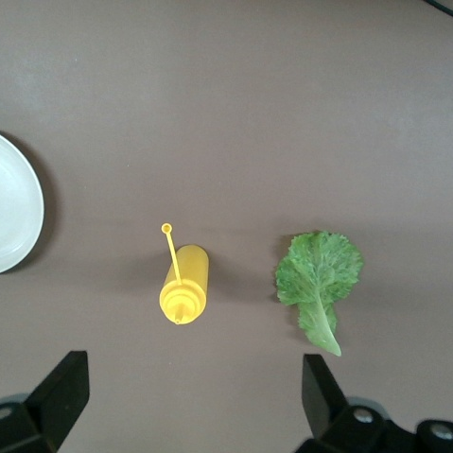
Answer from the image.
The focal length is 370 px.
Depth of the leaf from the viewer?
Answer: Estimated at 19.5 inches.
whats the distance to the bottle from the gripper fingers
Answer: It's 7.9 inches.
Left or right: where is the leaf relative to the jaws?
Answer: right
